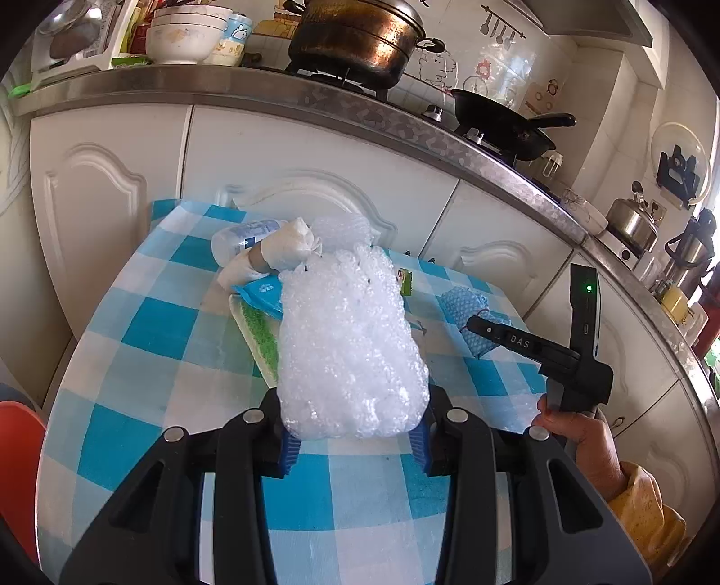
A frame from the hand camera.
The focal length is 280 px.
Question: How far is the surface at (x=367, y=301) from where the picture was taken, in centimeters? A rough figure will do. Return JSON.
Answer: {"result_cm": 11}

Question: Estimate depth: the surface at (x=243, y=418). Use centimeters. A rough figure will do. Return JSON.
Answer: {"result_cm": 8}

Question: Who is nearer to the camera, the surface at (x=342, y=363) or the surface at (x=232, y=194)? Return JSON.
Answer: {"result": "surface at (x=342, y=363)"}

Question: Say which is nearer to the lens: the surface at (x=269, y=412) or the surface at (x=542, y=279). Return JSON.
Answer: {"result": "surface at (x=269, y=412)"}

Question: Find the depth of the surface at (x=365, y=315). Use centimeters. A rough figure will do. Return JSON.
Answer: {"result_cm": 10}

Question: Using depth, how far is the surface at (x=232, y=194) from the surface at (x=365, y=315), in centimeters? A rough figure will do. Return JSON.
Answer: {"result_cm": 34}

